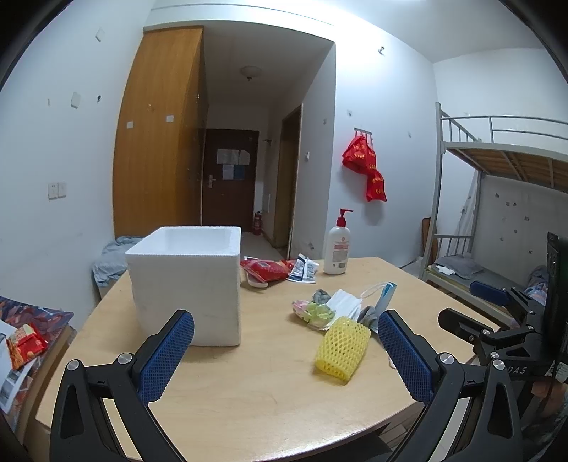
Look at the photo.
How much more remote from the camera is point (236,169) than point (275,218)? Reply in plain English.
I'd say 0.63 m.
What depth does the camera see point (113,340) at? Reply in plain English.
Its depth is about 0.27 m.
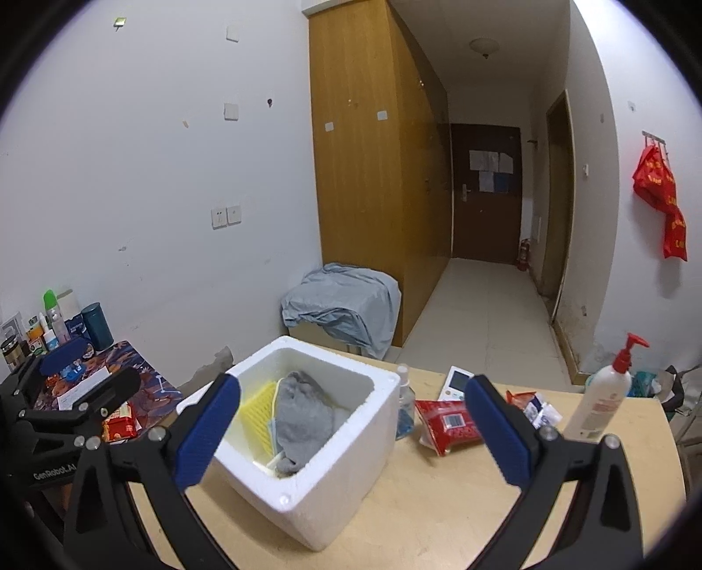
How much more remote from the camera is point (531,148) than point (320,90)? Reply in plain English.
I'd say 1.28 m.
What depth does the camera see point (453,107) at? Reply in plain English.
Its depth is about 2.95 m.
